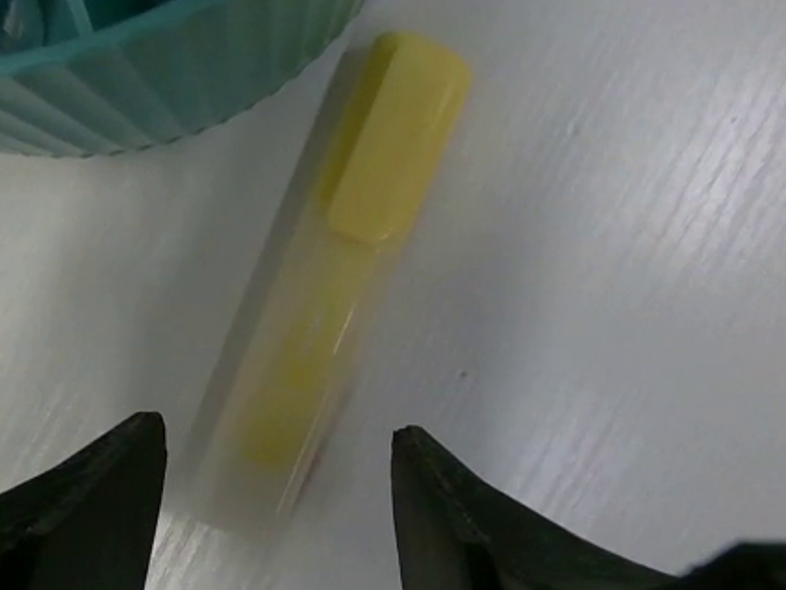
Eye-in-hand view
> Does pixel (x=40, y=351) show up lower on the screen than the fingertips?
no
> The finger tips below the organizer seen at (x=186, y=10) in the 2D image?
yes
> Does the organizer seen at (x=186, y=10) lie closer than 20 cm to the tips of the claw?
yes
